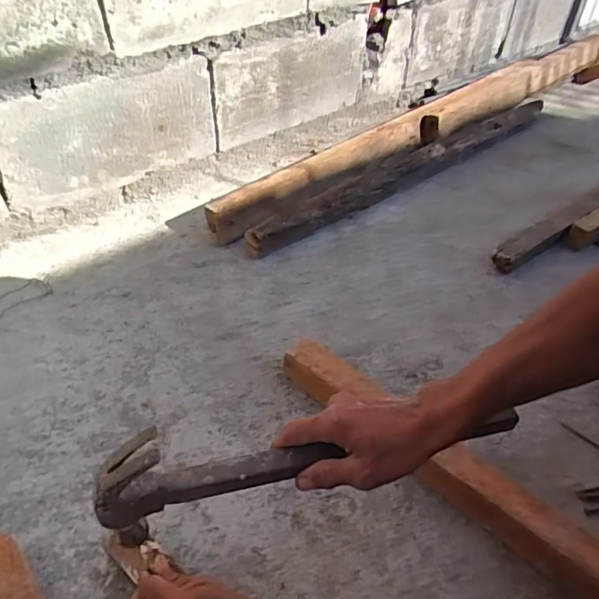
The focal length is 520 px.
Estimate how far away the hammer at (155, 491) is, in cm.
42.1
